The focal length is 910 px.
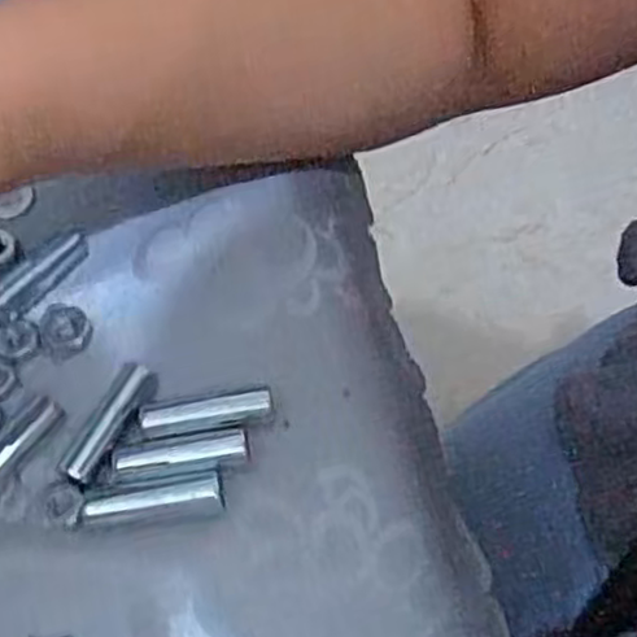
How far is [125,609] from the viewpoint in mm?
258

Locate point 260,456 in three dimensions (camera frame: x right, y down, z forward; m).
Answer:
(-0.018, 0.042, 0.276)

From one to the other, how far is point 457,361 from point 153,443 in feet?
2.983

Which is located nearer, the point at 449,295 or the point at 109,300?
the point at 109,300

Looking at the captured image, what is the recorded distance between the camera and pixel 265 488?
27.2 centimetres

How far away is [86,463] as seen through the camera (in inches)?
10.60

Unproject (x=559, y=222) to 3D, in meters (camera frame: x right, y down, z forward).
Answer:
(0.314, -0.125, 1.183)

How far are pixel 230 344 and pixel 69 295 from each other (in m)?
0.054

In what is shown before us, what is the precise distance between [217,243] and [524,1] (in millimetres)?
136

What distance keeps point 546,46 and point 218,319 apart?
153 millimetres

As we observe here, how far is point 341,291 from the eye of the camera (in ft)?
1.010

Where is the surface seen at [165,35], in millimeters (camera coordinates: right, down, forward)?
(-42, -78, 261)

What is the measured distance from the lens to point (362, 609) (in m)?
0.259

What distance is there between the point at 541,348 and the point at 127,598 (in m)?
0.950

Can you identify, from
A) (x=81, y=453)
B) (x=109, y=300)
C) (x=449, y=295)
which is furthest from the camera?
(x=449, y=295)

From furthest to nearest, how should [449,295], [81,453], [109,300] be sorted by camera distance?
1. [449,295]
2. [109,300]
3. [81,453]

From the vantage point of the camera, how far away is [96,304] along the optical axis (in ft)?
0.977

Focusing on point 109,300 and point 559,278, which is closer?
point 109,300

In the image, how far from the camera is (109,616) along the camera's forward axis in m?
0.257

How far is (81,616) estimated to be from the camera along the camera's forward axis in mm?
257

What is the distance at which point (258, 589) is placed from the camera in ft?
0.854

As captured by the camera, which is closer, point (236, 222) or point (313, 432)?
point (313, 432)

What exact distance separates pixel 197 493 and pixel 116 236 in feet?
0.313
